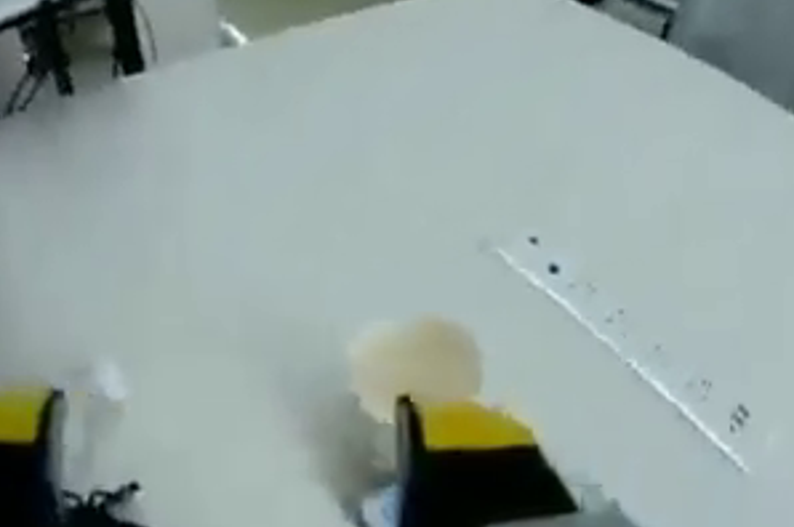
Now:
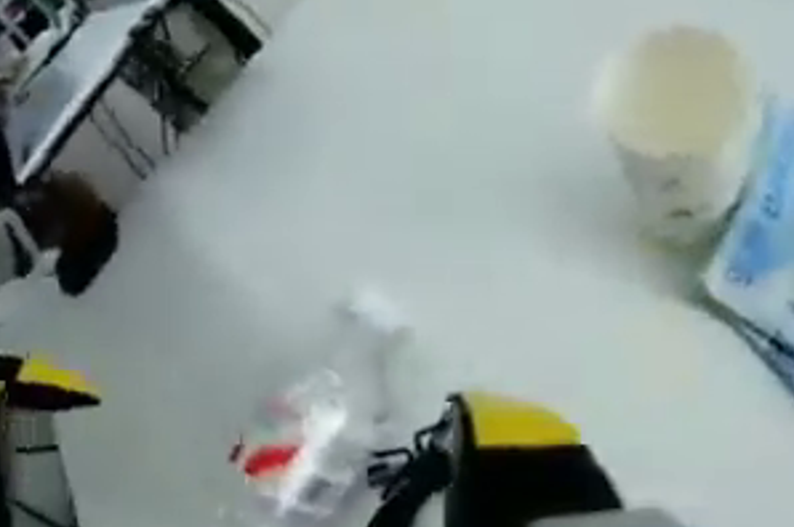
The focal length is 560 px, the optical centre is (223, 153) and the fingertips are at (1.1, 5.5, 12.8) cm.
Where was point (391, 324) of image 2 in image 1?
[112, 397]
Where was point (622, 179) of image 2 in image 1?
[346, 403]
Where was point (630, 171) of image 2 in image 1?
[349, 409]
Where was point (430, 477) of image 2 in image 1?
out of view
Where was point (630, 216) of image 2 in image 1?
[337, 430]
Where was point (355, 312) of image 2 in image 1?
[90, 365]
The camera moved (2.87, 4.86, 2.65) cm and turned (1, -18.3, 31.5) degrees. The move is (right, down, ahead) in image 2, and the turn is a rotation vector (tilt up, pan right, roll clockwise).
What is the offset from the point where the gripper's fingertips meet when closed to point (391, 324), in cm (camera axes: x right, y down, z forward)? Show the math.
In image 1: (112, 397)
Lens distortion: too large to triangulate
Estimated depth ≈ 26.2 cm
Right of the camera ≈ 8.4 cm
Down from the camera ≈ 8.6 cm
Offset = (right, down, depth) - fingertips = (8.4, 8.6, 26.2) - (1.1, 5.5, 12.8) = (7.3, 3.1, 13.4) cm
Between the fingers? no
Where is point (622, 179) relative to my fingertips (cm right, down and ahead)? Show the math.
In image 1: (346, 403)
Lens distortion: too large to triangulate
Estimated depth ≈ 23.7 cm
Right of the camera ≈ 20.7 cm
Down from the camera ≈ 1.4 cm
Offset = (right, down, depth) - fingertips = (20.7, 1.4, 23.7) - (1.1, 5.5, 12.8) = (19.6, -4.1, 10.9) cm
Between the fingers? no
